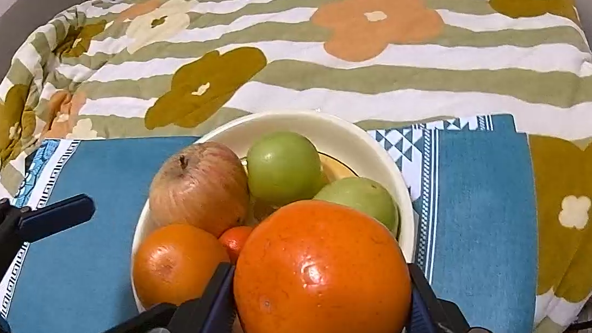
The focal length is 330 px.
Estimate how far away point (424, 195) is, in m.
0.225
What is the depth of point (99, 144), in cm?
37.2
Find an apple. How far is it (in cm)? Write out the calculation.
Pixel: (283, 165)
Opposite edges: (247, 174), (320, 162)
Size in pixels = sqrt((320 - 247)^2 + (174 - 162)^2) = 74 px
Actual size: about 4.8 cm
Distance = focal length * actual size / size in pixels = 330 * 4.8 / 74 = 21.4 cm
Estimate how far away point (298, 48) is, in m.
0.649
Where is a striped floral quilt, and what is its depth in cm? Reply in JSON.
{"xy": [395, 32], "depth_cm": 61.6}
